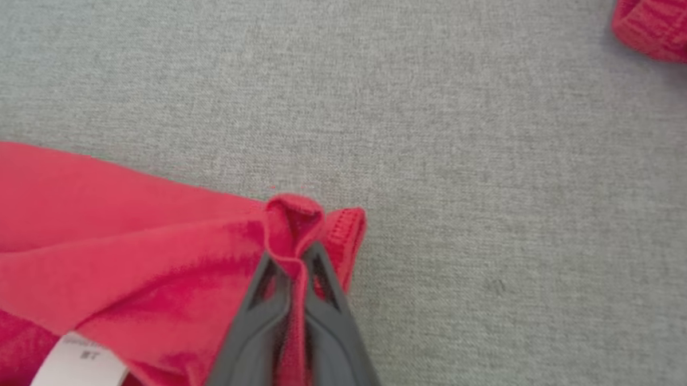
[INFO] relative depth the spot at [635, 68] wrt the spot at [477, 254] (m): 0.028
[INFO] pixel of the garment: [29, 226]
[INFO] measured depth of the spot at [499, 189] (m): 0.145
[INFO] white label in view: yes
